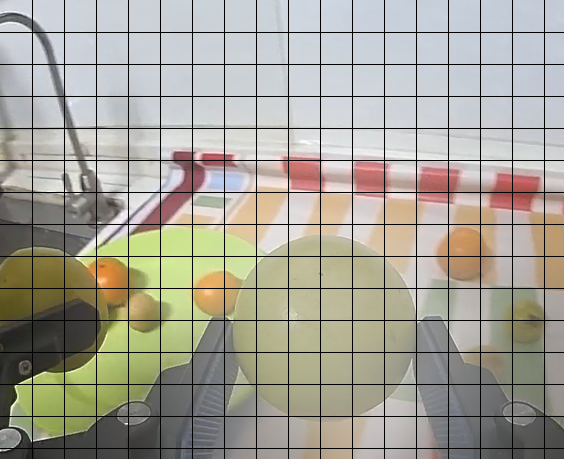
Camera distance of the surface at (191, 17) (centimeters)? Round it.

About 43 cm

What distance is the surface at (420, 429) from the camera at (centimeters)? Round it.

About 24 cm

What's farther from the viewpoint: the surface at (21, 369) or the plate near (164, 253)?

The plate near (164, 253)

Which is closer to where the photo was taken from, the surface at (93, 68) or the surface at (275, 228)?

The surface at (275, 228)

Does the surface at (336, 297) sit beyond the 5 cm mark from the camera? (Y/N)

Y

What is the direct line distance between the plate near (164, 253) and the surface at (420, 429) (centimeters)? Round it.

About 26 cm

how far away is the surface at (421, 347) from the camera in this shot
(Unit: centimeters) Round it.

About 11 cm

